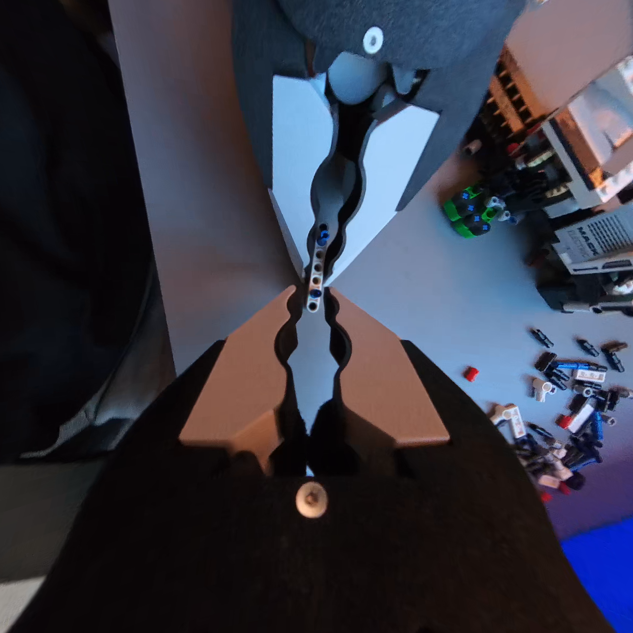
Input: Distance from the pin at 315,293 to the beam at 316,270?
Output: 1.4cm
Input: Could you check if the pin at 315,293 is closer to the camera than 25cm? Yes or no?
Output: yes
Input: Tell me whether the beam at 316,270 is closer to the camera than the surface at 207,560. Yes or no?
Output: no
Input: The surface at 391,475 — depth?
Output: 5.7cm
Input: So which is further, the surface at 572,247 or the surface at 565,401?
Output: the surface at 565,401
